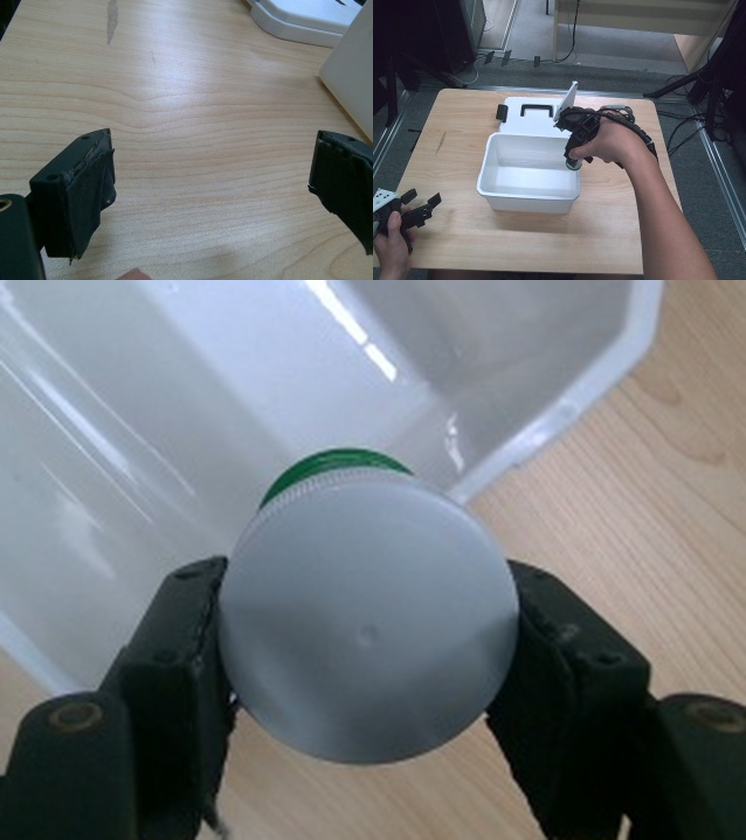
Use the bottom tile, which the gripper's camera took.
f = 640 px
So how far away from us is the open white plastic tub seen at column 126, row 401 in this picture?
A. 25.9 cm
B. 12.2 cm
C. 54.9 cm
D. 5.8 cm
A
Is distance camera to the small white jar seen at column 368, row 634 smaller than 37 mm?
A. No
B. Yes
A
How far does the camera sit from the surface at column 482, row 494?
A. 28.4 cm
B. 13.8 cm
A
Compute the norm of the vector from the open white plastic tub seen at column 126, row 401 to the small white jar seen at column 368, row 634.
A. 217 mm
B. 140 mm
A
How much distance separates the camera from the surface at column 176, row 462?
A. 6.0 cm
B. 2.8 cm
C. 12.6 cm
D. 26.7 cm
D
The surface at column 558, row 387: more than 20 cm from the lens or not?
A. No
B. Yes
A
